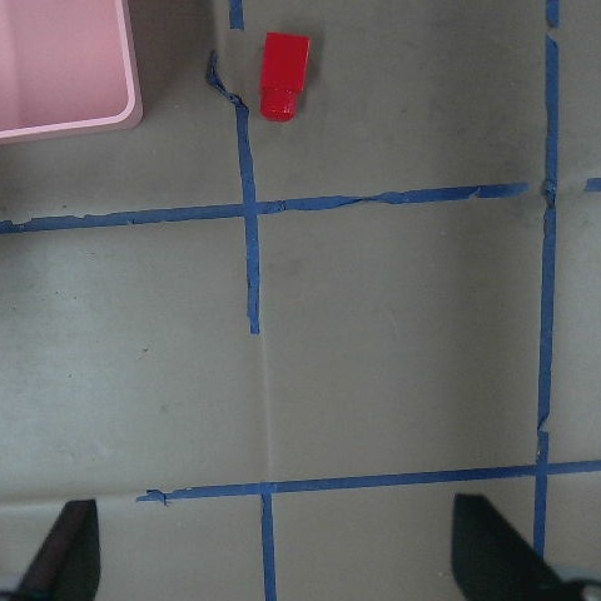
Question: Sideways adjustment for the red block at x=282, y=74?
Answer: 2.5 centimeters to the right to line up with the red block at x=282, y=74.

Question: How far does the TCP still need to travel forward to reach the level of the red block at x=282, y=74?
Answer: 27.7 centimeters forward.

